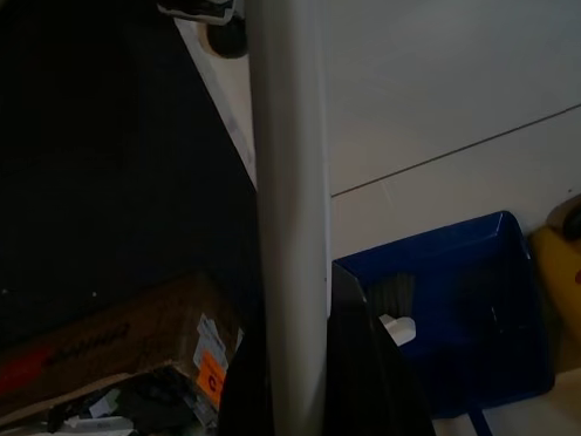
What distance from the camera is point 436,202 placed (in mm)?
714

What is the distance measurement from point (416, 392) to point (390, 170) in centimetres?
63.5

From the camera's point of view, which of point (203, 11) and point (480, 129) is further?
point (480, 129)

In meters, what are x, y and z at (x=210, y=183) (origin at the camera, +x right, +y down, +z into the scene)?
(-0.113, -0.049, 0.656)

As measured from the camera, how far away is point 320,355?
0.222ft

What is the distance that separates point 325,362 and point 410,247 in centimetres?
70.5

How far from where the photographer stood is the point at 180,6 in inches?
13.85

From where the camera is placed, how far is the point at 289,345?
0.065 metres

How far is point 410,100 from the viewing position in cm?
63.4

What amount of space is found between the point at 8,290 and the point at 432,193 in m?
0.700

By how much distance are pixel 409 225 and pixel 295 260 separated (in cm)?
69.4

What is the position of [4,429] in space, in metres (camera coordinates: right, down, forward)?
(-0.402, 0.297, 0.653)

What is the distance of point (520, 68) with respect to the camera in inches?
24.23

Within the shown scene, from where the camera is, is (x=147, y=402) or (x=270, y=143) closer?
(x=270, y=143)

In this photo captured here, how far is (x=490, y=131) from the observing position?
25.96 inches

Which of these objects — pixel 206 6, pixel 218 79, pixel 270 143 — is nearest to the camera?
pixel 270 143

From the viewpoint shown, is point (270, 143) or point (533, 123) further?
point (533, 123)

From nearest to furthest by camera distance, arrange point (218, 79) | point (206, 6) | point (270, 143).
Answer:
1. point (270, 143)
2. point (206, 6)
3. point (218, 79)

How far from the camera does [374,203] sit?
714mm

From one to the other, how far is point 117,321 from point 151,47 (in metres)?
0.409

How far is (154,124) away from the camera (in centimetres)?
61.3

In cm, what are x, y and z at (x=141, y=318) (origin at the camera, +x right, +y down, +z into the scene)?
(-22.1, 14.7, 69.3)

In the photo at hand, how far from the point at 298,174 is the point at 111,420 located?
0.724 m
